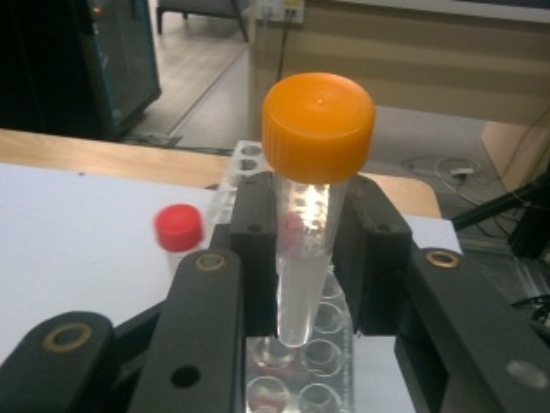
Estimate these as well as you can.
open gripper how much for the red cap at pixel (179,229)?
2.0cm

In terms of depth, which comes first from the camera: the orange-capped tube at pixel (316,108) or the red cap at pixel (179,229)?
Pretty sure it's the orange-capped tube.

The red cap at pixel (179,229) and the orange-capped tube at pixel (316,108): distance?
Roughly 11.1cm in a straight line.

